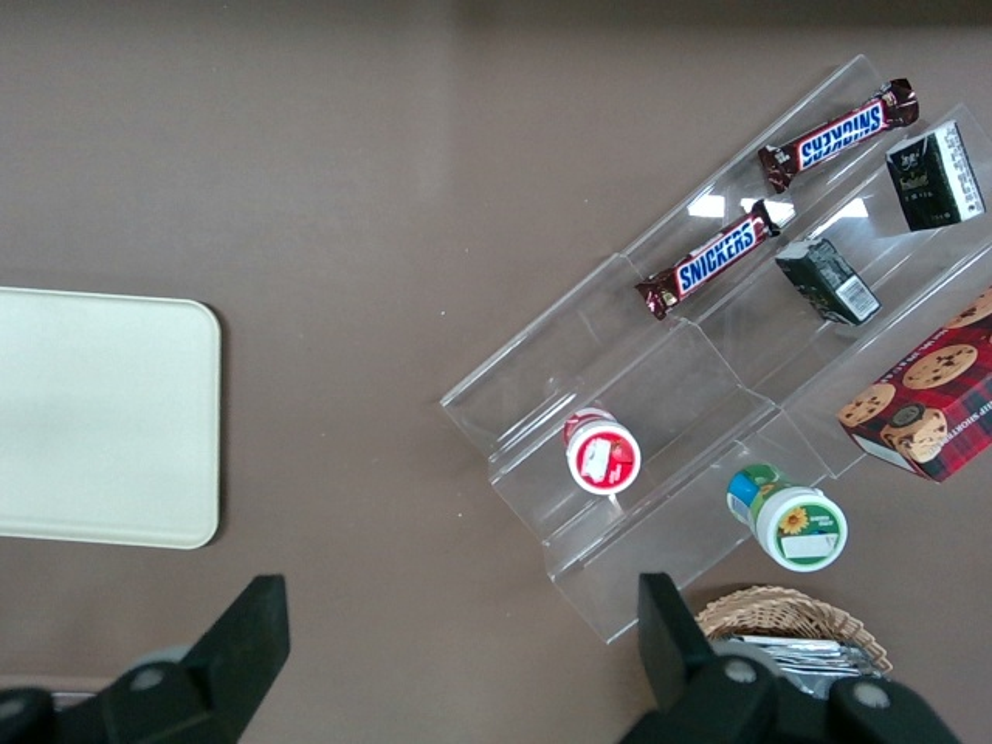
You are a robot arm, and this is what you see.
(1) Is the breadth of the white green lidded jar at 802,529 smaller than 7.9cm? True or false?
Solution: true
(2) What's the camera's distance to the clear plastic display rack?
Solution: 59.8cm
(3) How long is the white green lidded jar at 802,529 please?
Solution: 8.0cm
